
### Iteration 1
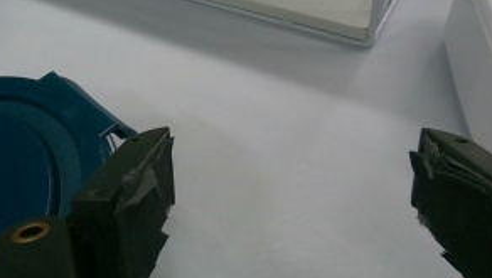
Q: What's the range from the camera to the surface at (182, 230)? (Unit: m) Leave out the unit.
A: 0.189

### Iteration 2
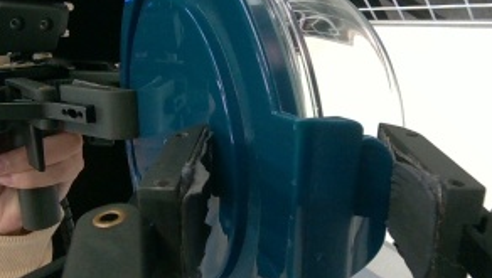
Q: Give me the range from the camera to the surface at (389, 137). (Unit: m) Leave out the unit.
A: 0.092

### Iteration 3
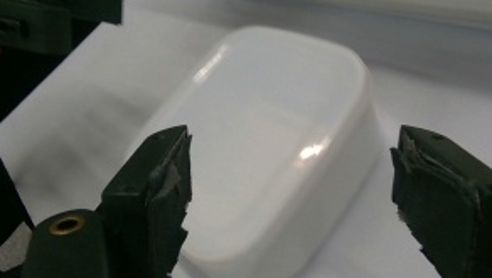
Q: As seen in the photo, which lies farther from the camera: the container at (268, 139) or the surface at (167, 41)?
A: surface at (167, 41)
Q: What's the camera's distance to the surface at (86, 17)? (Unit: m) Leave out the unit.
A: 0.257
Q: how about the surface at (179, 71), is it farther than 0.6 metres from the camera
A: no
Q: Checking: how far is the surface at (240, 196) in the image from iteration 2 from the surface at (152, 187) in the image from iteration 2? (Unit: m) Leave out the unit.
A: 0.029
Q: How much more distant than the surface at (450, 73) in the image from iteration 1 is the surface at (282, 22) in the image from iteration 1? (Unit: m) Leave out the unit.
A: 0.041
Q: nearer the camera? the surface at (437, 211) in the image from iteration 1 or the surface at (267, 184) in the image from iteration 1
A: surface at (437, 211) in the image from iteration 1
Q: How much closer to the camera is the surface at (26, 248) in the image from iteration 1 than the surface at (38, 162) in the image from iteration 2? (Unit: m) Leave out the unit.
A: 0.150
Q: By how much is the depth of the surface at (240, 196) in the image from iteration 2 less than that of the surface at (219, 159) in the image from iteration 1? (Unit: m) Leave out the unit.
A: 0.115
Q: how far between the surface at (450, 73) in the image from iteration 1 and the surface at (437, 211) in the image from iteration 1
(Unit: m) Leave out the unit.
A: 0.156
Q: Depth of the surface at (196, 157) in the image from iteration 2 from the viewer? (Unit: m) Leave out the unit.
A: 0.085
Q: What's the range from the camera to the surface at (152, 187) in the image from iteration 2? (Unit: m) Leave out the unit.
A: 0.069
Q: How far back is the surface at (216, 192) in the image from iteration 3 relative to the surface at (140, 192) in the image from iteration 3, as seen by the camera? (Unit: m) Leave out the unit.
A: 0.099
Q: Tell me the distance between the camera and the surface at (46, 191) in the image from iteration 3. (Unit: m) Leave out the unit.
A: 0.350
